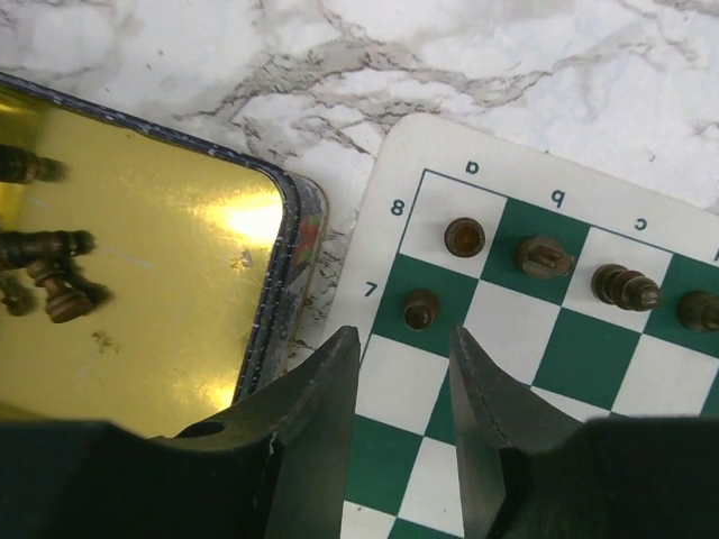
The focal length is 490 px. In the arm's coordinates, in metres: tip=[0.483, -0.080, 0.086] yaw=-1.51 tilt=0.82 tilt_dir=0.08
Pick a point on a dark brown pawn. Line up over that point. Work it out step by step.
Dark brown pawn: pixel (70, 305)
Going straight down, the gripper lands at: (410, 315)
Offset right in the image ≈ -0.140 m
Offset up in the image ≈ 0.004 m
Image right, in the arm's axes = (cos(yaw), sin(yaw)) = (cos(-1.51), sin(-1.51)) = (0.061, -0.998)
Image up, in the arm's axes = (-sin(yaw), cos(yaw)) = (0.998, 0.061)
Move = offset right * image right + offset up * image up = -0.140 * (0.061, -0.998) + 0.004 * (0.998, 0.061) = (-0.005, 0.140) m
New position = tip + move = (0.483, -0.080) + (-0.005, 0.140) = (0.478, 0.060) m
Distance to move = sqrt((-0.005)^2 + 0.140^2) = 0.140 m
Lined up before moving (within 0.02 m)? 0.140 >= 0.02, so no
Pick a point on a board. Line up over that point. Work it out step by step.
Board: pixel (612, 362)
Going straight down, the gripper lands at: (410, 315)
Offset right in the image ≈ 0.088 m
Offset up in the image ≈ -0.022 m
Image right, in the arm's axes = (cos(yaw), sin(yaw)) = (cos(-1.51), sin(-1.51)) = (0.061, -0.998)
Image up, in the arm's axes = (-sin(yaw), cos(yaw)) = (0.998, 0.061)
Move = offset right * image right + offset up * image up = 0.088 * (0.061, -0.998) + (-0.022) * (0.998, 0.061) = (-0.017, -0.089) m
New position = tip + move = (0.483, -0.080) + (-0.017, -0.089) = (0.466, -0.169) m
Distance to move = sqrt((-0.017)^2 + (-0.089)^2) = 0.091 m
Lined up before moving (within 0.02 m)? 0.091 >= 0.02, so no
